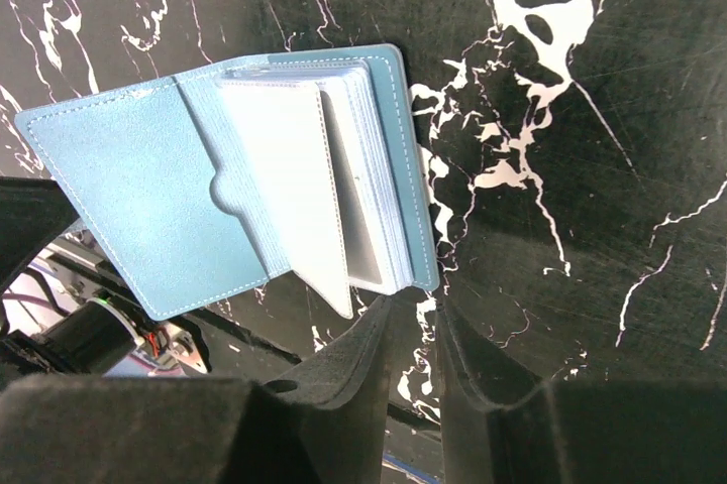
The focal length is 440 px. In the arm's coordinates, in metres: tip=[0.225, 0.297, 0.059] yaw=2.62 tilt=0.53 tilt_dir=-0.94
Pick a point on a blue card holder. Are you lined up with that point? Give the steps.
Blue card holder: at (198, 158)
Spot straight below the gripper: (462, 234)
Gap right in the image ≈ -0.110 m
Gap up in the image ≈ 0.022 m
Image right, in the arm's axes = (cos(yaw), sin(yaw)) = (cos(2.62), sin(2.62)) = (-0.867, 0.498)
Image up, in the arm's axes = (-sin(yaw), cos(yaw)) = (-0.498, -0.867)
Move = gap right × image right + gap up × image up = -0.110 × (-0.867, 0.498) + 0.022 × (-0.498, -0.867) = (0.084, -0.074) m
Target = tip + move = (0.225, 0.297) + (0.084, -0.074) = (0.309, 0.223) m
Length of the move = √(0.084² + (-0.074)²) = 0.112 m
Lined up (within 0.02 m)? 0.112 ≥ 0.02, so no
